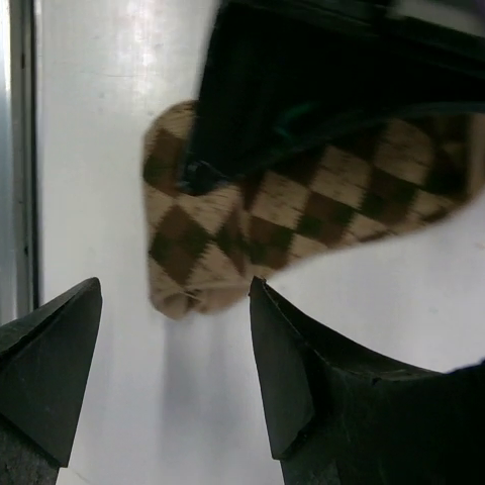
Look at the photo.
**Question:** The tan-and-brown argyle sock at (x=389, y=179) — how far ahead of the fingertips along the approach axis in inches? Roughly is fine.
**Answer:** 3 inches

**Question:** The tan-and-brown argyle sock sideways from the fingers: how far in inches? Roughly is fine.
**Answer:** right 4 inches

